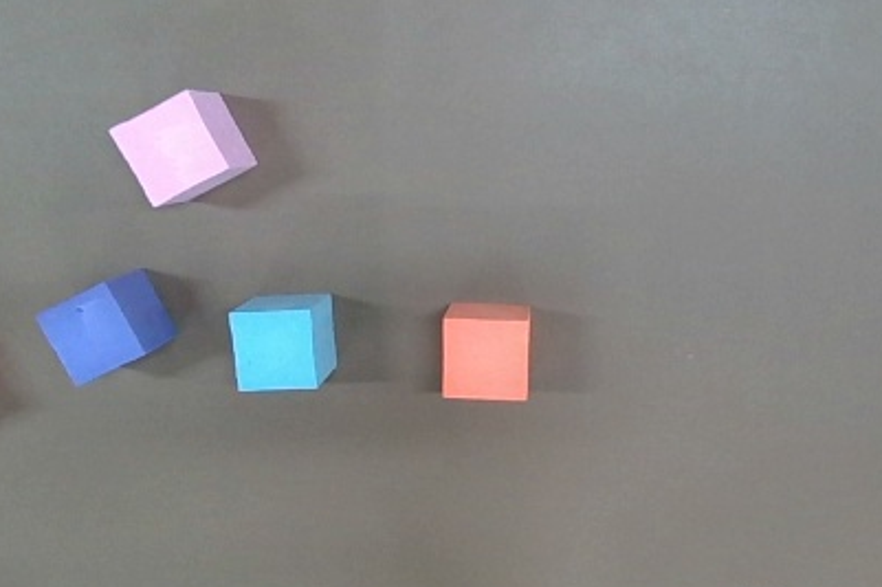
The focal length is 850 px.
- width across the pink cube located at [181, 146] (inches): 3.1
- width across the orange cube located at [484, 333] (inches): 2.4
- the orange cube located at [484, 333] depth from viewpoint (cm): 61.0
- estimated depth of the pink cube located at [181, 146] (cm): 58.3
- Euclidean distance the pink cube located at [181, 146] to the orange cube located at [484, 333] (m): 0.246
